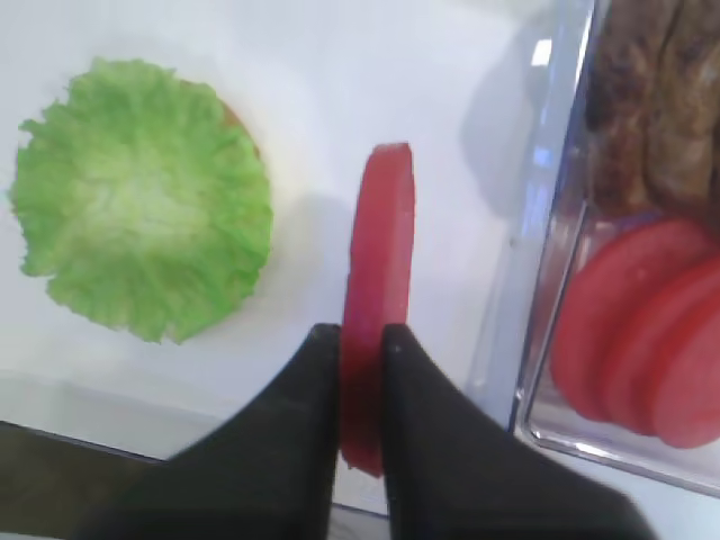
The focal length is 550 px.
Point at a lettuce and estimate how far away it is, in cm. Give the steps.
Position in the image: (141, 190)
Opposite edges: (18, 155), (269, 245)
Size in the image = sqrt((269 - 18)^2 + (245 - 155)^2) = 267 px
Real size: about 11.5 cm
Distance from the camera = focal length * real size / size in the image = 550 * 11.5 / 267 = 23.7 cm
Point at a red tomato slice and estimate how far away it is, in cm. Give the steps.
Position in the image: (648, 255)
Opposite edges: (561, 394), (675, 219)
Size in the image = sqrt((675 - 561)^2 + (394 - 219)^2) = 209 px
Real size: about 7.2 cm
Distance from the camera = focal length * real size / size in the image = 550 * 7.2 / 209 = 18.9 cm
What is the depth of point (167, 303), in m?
0.245
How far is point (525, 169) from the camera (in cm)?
22.8
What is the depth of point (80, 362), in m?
0.279
